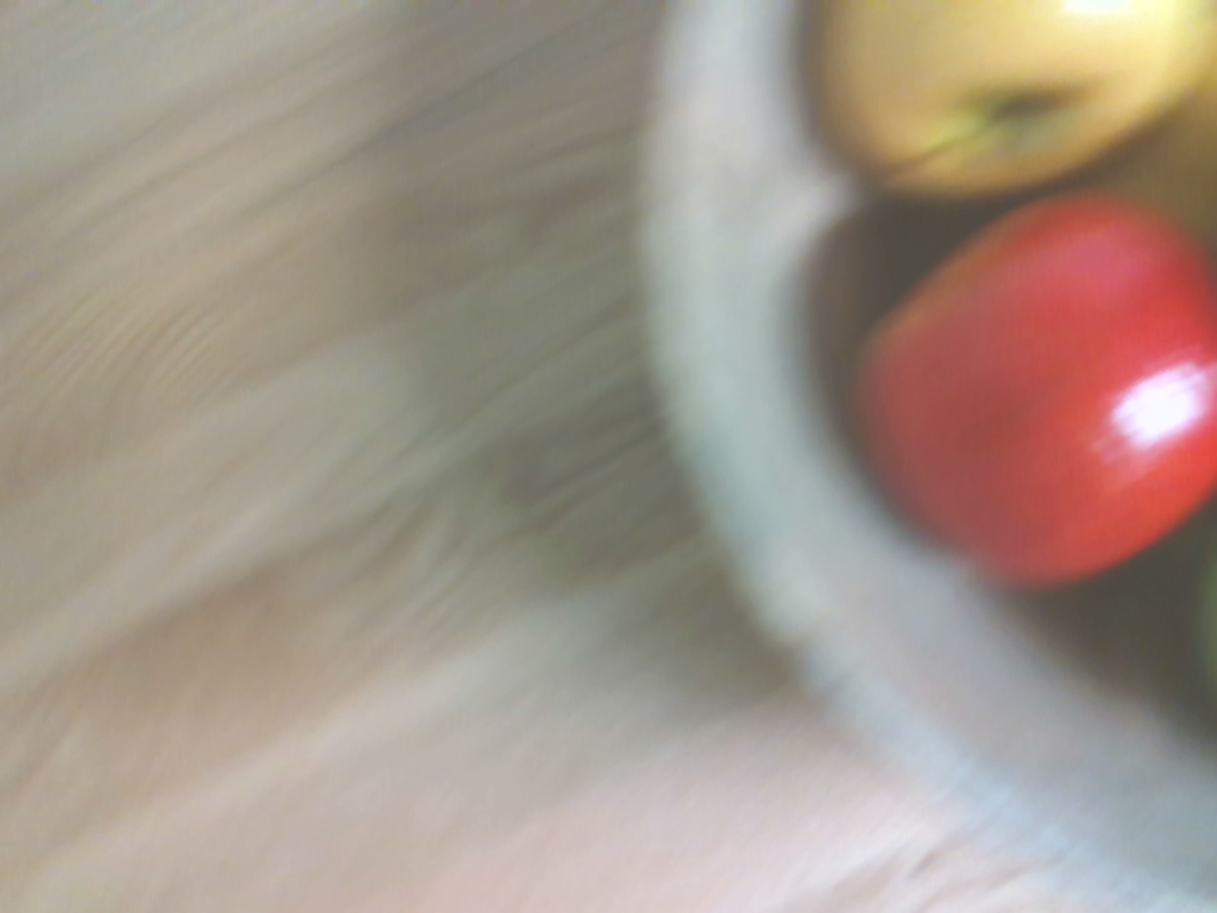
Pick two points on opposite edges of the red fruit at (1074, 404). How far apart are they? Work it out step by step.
Actual span ≈ 7.3 cm
Endpoints: (951, 260), (1177, 524)
Apparent span = sqrt((1177 - 951)^2 + (524 - 260)^2) = 348 px
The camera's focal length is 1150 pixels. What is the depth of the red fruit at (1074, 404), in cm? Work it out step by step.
Distance from the camera = focal length * actual span / apparent span = 1150 * 7.3 / 348 = 24.1 cm
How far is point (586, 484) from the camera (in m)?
0.36
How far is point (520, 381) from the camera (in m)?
0.36
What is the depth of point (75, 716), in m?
0.37
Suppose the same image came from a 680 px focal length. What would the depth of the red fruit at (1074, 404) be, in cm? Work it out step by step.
Distance from the camera = focal length * actual span / apparent span = 680 * 7.3 / 348 = 14.3 cm
